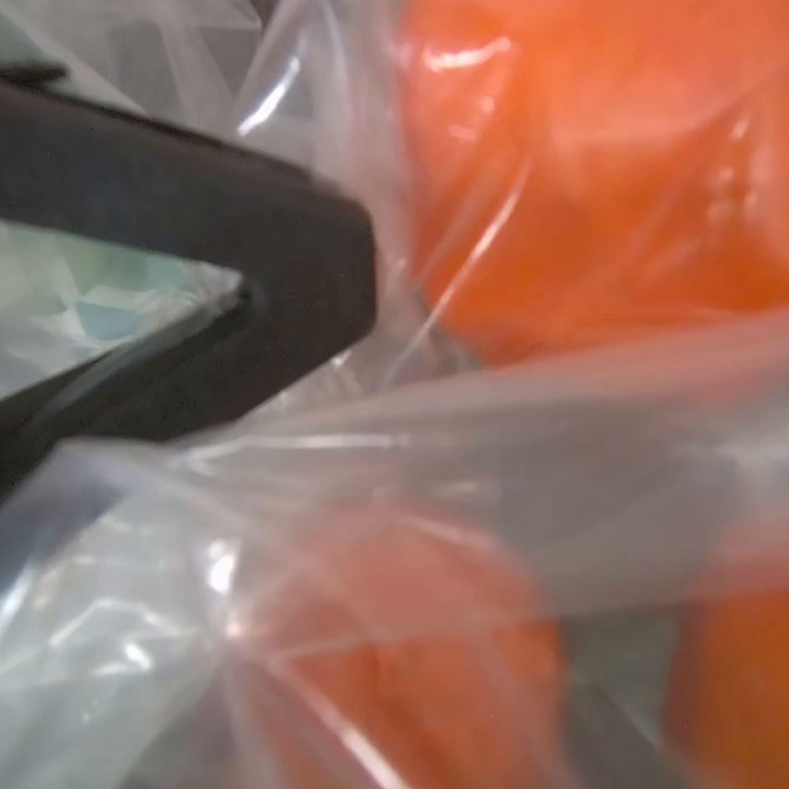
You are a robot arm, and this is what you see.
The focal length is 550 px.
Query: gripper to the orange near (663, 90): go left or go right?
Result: Right.
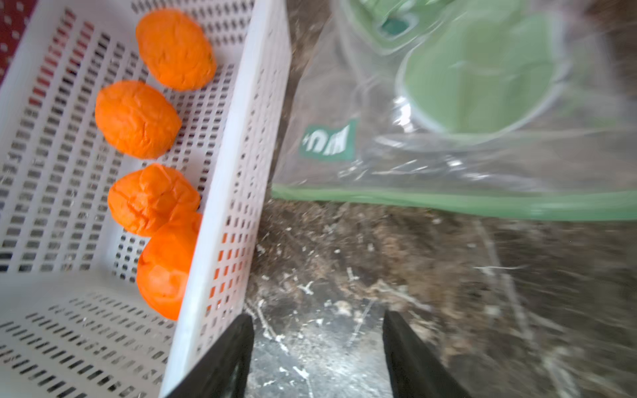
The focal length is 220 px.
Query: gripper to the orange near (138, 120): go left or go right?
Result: Left.
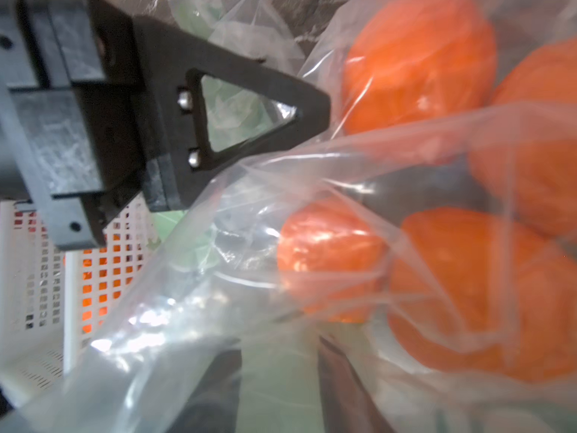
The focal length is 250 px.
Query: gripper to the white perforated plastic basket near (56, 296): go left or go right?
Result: Left.
